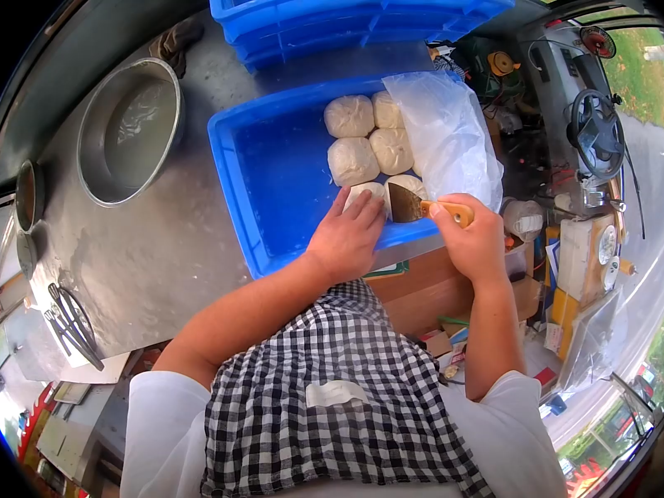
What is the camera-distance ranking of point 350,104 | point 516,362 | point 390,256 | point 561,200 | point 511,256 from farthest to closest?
point 511,256
point 561,200
point 390,256
point 350,104
point 516,362

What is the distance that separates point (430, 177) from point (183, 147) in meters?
0.465

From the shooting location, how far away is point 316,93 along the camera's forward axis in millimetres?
356

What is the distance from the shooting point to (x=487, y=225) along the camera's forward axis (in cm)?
26.3

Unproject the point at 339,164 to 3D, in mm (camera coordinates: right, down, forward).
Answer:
(10, -144, 420)

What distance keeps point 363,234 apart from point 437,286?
49.04 inches

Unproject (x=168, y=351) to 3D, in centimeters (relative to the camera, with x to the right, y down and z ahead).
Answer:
(-19.4, 11.5, 23.7)

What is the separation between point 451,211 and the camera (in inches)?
11.63

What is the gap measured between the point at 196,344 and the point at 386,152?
0.405 meters

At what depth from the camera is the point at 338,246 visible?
14.53 inches

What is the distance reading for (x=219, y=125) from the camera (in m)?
0.339

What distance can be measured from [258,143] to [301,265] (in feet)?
0.787

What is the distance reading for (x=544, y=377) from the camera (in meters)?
1.160

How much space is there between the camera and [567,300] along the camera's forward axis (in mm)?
938

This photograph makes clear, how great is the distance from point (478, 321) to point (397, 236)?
0.632ft

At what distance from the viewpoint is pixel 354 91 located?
0.386 metres

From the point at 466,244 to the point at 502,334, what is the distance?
0.135 metres

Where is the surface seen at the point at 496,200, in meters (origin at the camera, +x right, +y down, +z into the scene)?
(0.276, -0.086, 0.363)

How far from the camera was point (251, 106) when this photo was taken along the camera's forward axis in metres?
0.338

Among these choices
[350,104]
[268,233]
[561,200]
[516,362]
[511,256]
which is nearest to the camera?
[516,362]

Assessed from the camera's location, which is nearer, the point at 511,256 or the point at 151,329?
the point at 151,329

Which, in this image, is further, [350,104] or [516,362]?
[350,104]

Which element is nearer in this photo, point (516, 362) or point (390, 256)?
point (516, 362)
